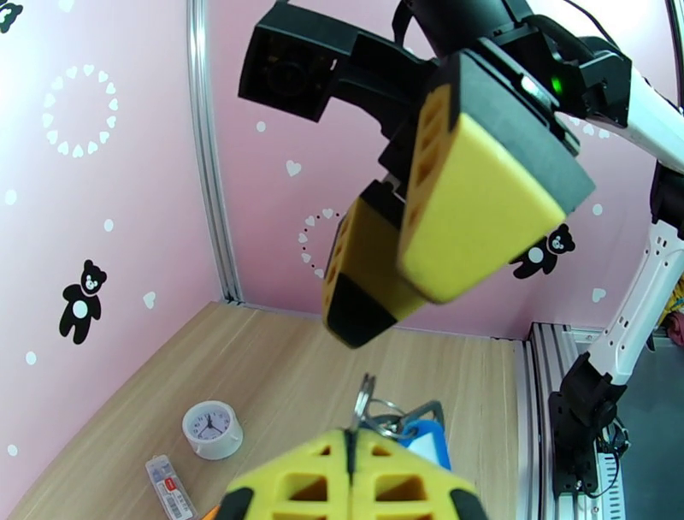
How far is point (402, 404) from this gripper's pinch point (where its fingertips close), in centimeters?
47.1

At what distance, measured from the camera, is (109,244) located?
54.4cm

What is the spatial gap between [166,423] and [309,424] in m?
0.245

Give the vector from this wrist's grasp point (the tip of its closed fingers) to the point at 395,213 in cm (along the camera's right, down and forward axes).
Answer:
(1.7, -7.2, 6.5)

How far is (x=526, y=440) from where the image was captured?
427 millimetres

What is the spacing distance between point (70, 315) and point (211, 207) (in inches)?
17.12

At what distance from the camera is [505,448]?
1.379ft

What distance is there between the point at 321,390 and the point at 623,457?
20.21 inches

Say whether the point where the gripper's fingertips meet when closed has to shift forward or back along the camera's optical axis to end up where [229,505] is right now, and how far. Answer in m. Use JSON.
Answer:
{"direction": "back", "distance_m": 0.037}

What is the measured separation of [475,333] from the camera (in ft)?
2.410

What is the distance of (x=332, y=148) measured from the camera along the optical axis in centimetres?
67.9

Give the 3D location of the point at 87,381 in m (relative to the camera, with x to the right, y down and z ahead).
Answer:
(-0.483, 0.207, 0.488)

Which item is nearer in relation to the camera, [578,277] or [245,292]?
[578,277]

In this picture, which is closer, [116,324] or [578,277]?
[116,324]

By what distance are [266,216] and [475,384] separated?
0.560 meters

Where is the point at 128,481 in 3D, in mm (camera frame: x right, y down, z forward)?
(-330, 317, 370)

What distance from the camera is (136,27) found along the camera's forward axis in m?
0.484

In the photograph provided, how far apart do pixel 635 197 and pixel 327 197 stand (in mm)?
638

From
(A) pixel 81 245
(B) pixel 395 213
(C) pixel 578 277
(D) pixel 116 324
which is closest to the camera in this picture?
(B) pixel 395 213

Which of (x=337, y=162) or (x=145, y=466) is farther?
(x=337, y=162)

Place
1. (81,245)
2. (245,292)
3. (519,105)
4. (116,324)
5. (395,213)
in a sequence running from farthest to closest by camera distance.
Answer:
(245,292) → (116,324) → (81,245) → (395,213) → (519,105)

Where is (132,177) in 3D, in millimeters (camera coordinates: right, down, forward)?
(-426, -176, 580)

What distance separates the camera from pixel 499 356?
0.600 metres

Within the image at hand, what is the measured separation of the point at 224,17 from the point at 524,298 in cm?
89.7

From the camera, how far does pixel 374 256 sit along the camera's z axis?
14.6 cm

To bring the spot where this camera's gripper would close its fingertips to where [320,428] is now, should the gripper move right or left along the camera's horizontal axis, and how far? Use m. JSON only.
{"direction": "left", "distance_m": 0.047}

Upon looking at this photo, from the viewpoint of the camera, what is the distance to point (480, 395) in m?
0.521
